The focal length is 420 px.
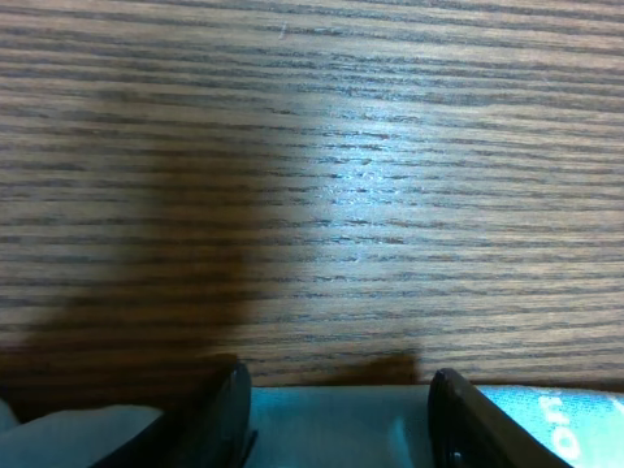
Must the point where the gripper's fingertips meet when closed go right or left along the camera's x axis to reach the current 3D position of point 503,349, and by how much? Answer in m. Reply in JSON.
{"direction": "right", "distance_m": 0.045}

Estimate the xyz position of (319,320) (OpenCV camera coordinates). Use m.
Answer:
(0.002, 0.021, 0.101)

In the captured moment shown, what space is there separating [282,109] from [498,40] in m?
0.055

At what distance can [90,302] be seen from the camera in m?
0.096

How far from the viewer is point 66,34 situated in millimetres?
90

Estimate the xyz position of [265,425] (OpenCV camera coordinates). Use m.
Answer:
(-0.011, 0.045, 0.100)

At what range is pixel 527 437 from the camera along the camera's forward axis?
0.060 meters

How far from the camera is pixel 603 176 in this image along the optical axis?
0.347 ft

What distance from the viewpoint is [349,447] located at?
0.326 feet

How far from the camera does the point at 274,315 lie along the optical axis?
100 mm

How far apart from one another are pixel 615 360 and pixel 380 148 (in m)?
0.090

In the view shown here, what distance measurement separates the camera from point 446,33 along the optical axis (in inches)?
3.85

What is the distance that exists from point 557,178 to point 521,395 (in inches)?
2.26

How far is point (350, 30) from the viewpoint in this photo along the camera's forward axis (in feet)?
0.313

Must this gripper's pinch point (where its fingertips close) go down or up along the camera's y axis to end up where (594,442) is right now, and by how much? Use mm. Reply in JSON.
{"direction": "down", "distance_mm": 21}

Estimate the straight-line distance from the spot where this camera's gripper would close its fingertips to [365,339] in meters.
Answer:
0.014

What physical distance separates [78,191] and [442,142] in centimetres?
8.3

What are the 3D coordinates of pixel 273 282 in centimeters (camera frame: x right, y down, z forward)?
(-0.9, 1.1, 9.9)

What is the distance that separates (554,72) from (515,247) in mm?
45

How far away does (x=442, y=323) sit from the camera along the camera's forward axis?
10.5 centimetres

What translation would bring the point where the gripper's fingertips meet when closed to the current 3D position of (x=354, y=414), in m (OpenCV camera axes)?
(0.004, 0.010, 0.007)

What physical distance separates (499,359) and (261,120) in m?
0.085
